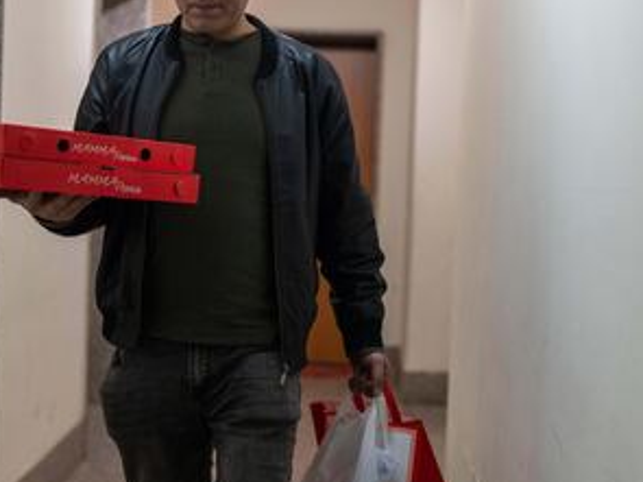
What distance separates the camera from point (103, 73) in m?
1.94

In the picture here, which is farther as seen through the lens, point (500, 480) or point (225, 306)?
point (500, 480)

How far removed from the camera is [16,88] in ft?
10.1

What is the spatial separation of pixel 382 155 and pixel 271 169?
442 cm

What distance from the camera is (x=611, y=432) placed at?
4.95ft

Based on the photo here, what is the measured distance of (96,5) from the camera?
4.13 m

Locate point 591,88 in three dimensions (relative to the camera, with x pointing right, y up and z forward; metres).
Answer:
(0.39, 0.22, 1.69)

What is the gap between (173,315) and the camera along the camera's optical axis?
1.83 metres

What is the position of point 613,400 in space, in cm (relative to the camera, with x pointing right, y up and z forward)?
(37, -20, 151)

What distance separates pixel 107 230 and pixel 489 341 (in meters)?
1.03

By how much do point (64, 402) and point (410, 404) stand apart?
2.27m

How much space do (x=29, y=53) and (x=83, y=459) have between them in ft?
5.52

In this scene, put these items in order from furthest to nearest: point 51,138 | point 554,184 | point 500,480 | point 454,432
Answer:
point 454,432, point 500,480, point 554,184, point 51,138

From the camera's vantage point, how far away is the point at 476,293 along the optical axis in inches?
112

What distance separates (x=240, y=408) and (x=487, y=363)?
94 centimetres

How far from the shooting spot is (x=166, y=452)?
185cm

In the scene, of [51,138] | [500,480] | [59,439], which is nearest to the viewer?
[51,138]

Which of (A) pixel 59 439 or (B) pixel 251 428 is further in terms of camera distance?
(A) pixel 59 439

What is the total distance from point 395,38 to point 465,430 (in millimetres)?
3592

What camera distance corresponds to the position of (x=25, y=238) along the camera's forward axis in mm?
3307

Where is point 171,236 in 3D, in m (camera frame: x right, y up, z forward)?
(-0.24, 0.01, 1.84)

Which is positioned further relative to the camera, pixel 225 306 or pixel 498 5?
pixel 498 5

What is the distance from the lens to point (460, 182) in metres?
3.26
